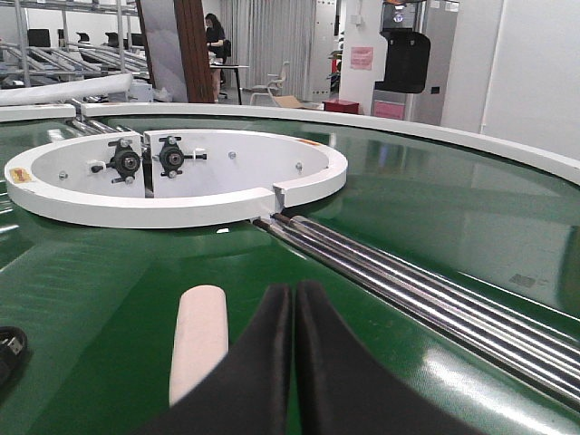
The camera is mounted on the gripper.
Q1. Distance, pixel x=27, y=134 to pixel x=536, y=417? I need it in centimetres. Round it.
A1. About 130 cm.

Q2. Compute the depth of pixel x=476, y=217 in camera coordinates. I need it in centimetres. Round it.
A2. About 76 cm.

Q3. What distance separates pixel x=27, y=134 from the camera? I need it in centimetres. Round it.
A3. The camera is 121 cm from pixel x=27, y=134.

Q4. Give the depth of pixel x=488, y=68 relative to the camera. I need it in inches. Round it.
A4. 135 in or so.

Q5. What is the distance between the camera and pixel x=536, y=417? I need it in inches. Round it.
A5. Close to 13 in.

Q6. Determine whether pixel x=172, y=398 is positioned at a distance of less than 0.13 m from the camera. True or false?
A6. False

